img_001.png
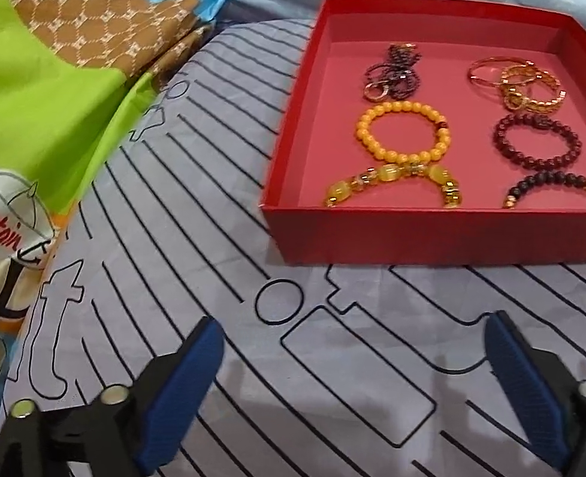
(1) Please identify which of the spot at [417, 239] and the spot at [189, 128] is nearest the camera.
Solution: The spot at [417, 239].
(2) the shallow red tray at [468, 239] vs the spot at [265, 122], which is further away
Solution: The spot at [265, 122].
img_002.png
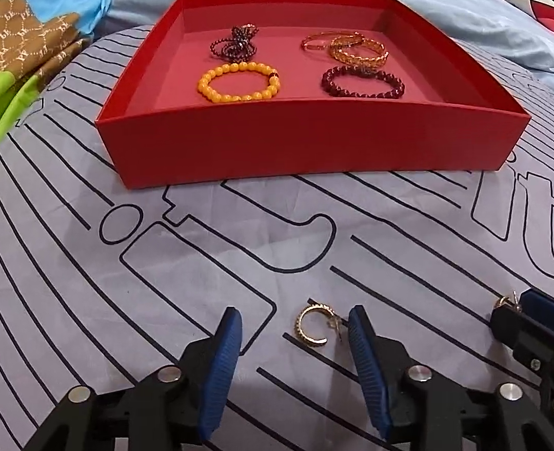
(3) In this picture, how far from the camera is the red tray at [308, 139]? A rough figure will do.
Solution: ~147 millimetres.
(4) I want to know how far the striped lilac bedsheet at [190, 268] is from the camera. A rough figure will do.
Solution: ~139 millimetres.
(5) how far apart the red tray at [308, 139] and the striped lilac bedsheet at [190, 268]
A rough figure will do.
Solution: ~82 millimetres.
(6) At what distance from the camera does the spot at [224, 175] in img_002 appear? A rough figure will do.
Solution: ~163 millimetres.
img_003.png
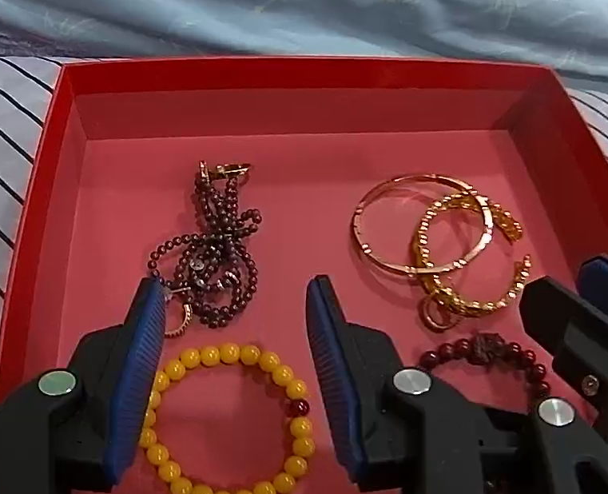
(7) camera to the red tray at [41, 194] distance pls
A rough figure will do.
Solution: ~157 millimetres.
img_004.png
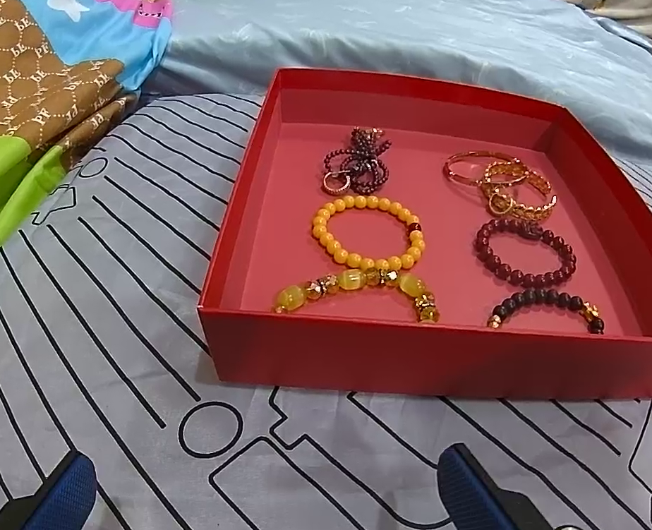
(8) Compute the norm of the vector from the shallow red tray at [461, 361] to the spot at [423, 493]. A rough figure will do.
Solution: ~52 millimetres.
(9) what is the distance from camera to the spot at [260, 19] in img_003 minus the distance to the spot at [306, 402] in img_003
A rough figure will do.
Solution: ~148 millimetres.
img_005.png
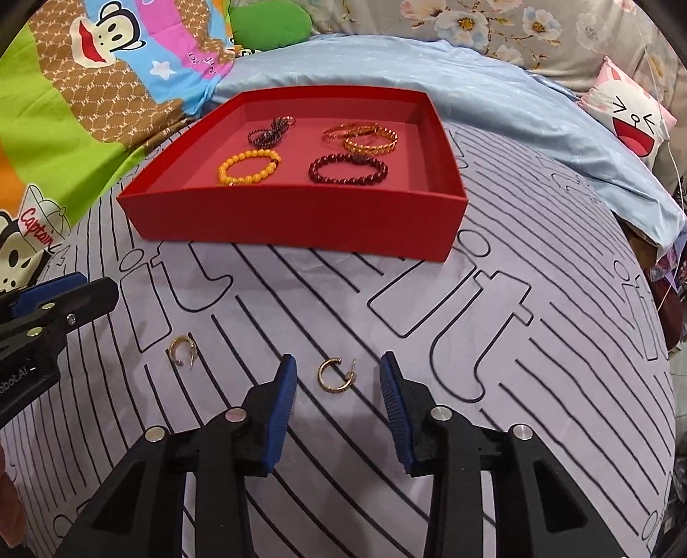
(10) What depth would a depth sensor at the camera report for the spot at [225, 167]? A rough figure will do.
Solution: ~242 millimetres.
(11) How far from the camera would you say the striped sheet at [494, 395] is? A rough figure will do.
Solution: ~118 millimetres.
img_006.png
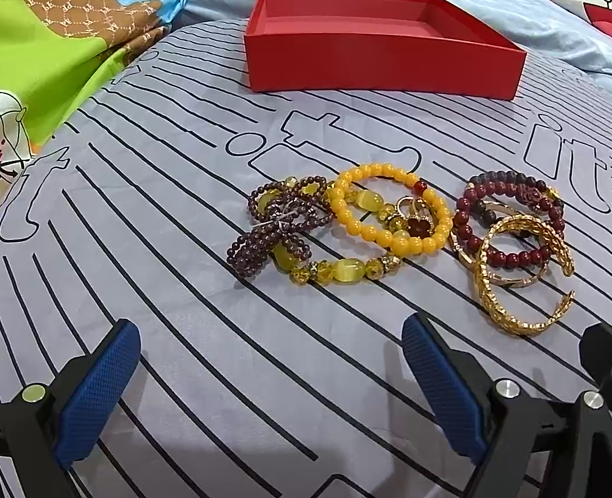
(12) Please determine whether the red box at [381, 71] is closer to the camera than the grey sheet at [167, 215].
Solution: No.
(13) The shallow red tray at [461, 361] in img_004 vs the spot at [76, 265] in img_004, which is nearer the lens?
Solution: The shallow red tray at [461, 361] in img_004.
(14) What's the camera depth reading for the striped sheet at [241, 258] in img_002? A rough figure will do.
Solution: ~142 millimetres.
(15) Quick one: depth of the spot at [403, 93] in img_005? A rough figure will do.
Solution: ~275 millimetres.
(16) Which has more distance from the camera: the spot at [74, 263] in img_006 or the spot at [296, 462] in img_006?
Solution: The spot at [74, 263] in img_006.
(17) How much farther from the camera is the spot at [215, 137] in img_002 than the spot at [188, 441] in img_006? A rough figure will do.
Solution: 34 millimetres.
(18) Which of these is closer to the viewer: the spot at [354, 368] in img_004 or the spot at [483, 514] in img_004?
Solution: The spot at [483, 514] in img_004.
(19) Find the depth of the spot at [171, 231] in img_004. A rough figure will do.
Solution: ~241 millimetres.
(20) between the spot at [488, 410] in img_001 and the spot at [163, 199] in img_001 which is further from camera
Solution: The spot at [163, 199] in img_001.
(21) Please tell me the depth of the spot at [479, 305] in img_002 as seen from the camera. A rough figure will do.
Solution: ~128 millimetres.
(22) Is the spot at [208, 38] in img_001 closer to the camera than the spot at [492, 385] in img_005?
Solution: No.
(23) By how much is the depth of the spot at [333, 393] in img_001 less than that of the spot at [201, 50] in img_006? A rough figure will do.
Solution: 169 millimetres.
